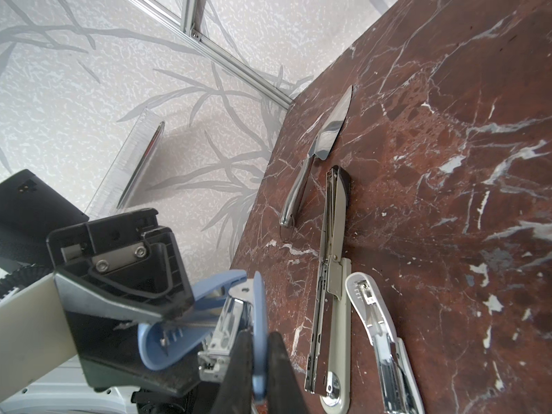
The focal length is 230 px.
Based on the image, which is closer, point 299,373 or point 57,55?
point 299,373

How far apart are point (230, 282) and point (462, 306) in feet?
0.60

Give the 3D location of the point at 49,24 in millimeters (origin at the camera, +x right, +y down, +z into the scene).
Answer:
(-603, -456, 572)

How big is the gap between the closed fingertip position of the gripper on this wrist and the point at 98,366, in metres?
0.09

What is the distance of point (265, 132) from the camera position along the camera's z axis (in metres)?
0.84

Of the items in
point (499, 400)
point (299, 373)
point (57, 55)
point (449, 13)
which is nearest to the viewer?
point (499, 400)

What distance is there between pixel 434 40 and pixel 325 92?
0.28 metres

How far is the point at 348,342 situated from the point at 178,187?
2.003 ft

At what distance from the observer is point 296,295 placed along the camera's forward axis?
14.51 inches

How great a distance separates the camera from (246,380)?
6.6 centimetres

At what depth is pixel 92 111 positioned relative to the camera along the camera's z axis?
0.61 m

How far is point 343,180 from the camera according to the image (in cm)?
35.6

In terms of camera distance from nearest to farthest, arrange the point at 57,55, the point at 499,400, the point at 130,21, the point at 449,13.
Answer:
the point at 499,400
the point at 449,13
the point at 57,55
the point at 130,21

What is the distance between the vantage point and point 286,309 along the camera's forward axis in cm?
37.7

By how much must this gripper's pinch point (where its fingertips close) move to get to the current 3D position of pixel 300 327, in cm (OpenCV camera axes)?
(4.2, 10.8, 23.9)

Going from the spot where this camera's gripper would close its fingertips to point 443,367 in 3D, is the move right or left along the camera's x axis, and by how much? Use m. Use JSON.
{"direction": "right", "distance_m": 0.134}

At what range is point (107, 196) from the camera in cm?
52.1

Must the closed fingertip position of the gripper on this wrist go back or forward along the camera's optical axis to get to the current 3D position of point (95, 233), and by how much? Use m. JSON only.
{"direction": "forward", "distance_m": 0.041}

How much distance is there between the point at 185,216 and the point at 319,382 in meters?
0.58

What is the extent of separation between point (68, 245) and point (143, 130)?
0.53 m

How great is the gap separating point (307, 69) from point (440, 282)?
68.3 centimetres

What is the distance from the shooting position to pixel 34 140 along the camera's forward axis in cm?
54.4

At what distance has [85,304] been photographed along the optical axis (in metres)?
0.11

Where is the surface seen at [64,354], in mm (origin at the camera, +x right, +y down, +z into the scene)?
(-130, 85, 131)

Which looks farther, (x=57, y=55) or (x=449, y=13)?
(x=57, y=55)

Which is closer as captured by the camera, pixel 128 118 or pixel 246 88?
pixel 128 118

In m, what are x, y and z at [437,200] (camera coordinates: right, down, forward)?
(0.156, -0.006, 0.242)
